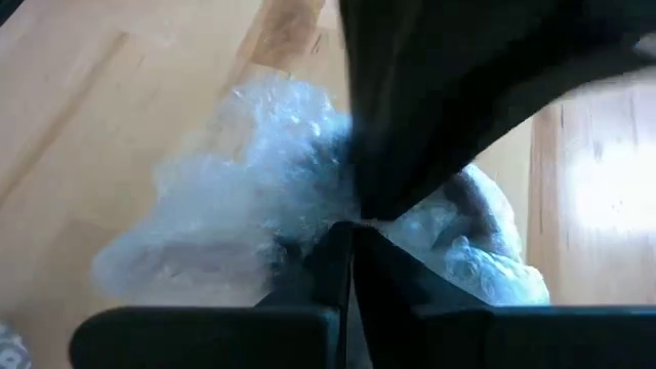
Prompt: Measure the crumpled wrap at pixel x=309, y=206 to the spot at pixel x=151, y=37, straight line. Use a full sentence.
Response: The vector from the crumpled wrap at pixel x=309, y=206 to the spot at pixel x=151, y=37 has a length of 4.6 in.

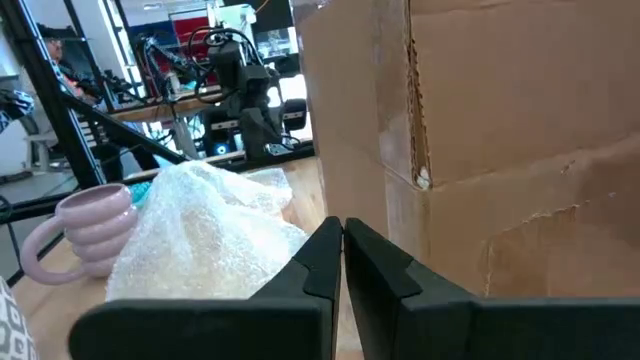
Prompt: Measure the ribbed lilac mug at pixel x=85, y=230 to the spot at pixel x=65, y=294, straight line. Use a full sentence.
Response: The vector from the ribbed lilac mug at pixel x=85, y=230 to the spot at pixel x=65, y=294 has a length of 3.5 in.

